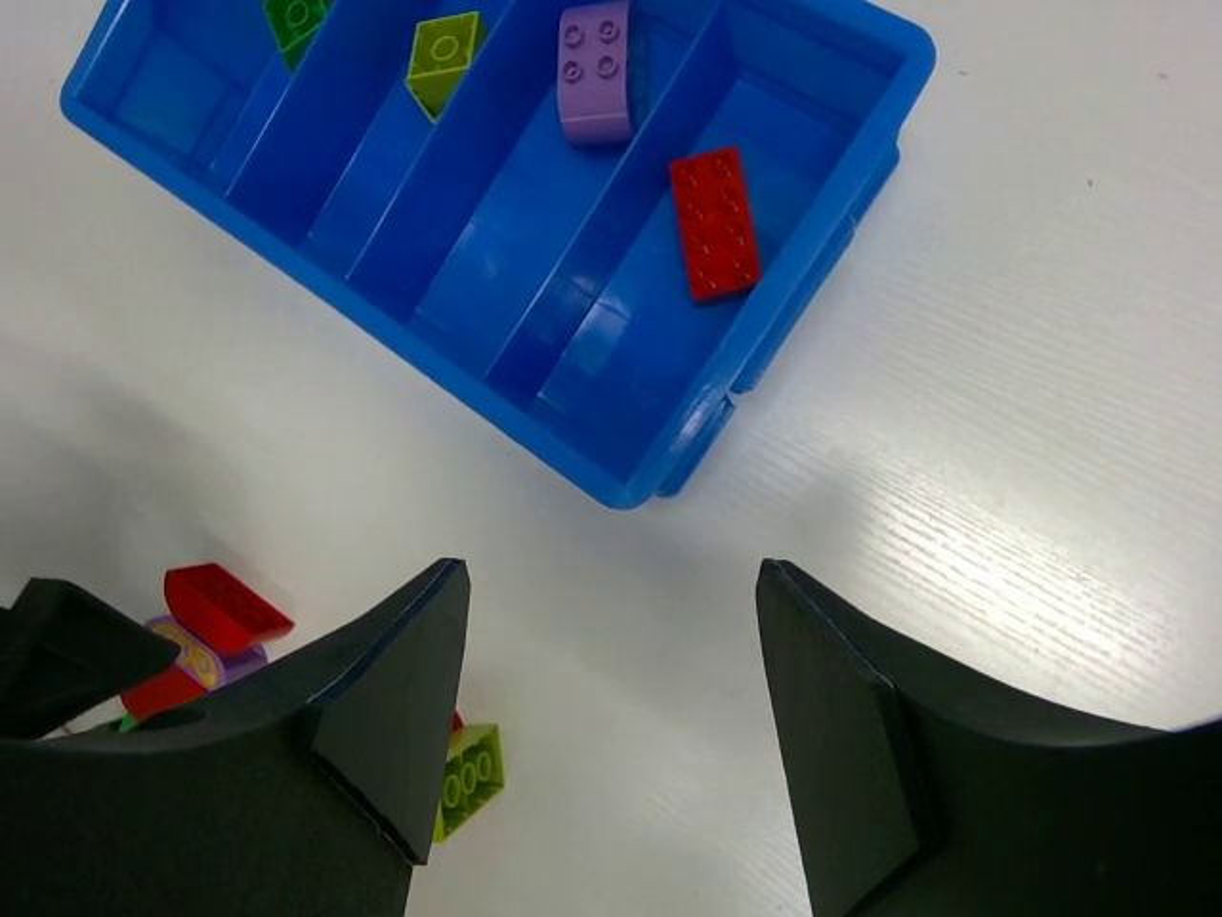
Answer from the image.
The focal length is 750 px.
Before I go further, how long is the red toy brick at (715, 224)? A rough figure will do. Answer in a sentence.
That's around 63 mm.

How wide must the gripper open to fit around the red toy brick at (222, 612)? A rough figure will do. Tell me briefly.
About 34 mm.

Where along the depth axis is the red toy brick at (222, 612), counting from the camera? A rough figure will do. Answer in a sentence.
The camera is 383 mm from the red toy brick at (222, 612).

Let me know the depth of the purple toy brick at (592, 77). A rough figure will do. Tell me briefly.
Around 327 mm.

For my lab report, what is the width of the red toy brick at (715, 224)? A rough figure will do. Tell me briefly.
30 mm, roughly.

